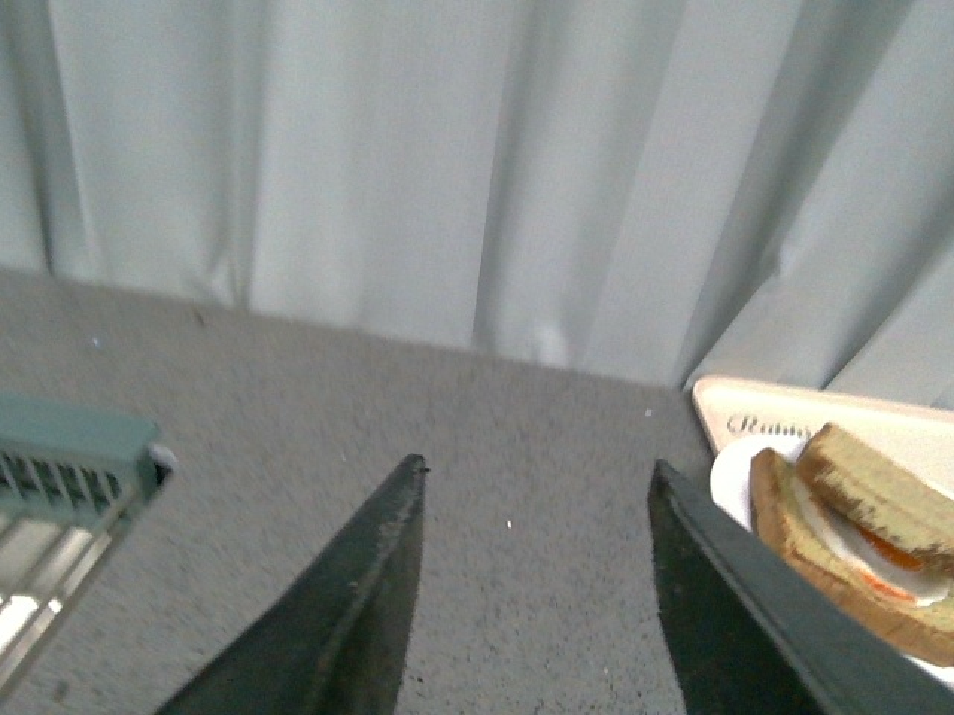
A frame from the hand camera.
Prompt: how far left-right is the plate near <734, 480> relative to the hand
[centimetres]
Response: 18.9 centimetres to the right

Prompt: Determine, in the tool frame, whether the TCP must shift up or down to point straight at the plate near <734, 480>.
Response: down

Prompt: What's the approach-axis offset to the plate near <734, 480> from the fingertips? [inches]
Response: ~10.7 inches

